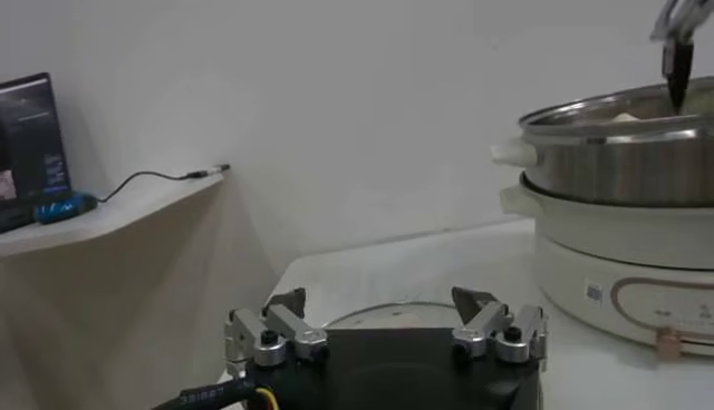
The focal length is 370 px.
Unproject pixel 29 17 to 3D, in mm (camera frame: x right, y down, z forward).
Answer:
(-641, -370, 705)

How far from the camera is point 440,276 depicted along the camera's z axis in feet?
1.86

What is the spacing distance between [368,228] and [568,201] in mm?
446

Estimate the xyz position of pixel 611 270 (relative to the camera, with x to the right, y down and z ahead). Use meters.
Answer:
(0.234, 0.058, 0.339)

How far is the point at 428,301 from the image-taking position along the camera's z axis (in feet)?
1.67

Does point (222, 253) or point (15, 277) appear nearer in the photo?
point (222, 253)

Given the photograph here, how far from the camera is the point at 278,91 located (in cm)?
69.6

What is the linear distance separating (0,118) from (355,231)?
0.74m

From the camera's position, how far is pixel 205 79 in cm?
70.4

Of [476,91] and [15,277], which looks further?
[15,277]

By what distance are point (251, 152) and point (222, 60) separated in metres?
0.18

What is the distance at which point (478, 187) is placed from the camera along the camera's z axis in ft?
2.33

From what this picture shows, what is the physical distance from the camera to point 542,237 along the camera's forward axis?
0.42 m

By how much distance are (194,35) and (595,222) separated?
2.355 feet

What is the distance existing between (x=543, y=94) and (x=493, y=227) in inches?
10.16

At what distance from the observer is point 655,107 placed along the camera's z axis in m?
0.48

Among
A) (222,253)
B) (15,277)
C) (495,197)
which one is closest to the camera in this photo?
(495,197)

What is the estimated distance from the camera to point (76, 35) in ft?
2.31

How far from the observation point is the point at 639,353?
342 millimetres

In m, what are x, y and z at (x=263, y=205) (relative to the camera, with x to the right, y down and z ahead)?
(-0.201, -0.006, 0.761)

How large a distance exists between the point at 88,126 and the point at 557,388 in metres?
0.92

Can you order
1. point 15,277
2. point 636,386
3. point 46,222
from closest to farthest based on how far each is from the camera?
point 636,386 < point 46,222 < point 15,277

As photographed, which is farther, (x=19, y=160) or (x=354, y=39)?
(x=19, y=160)
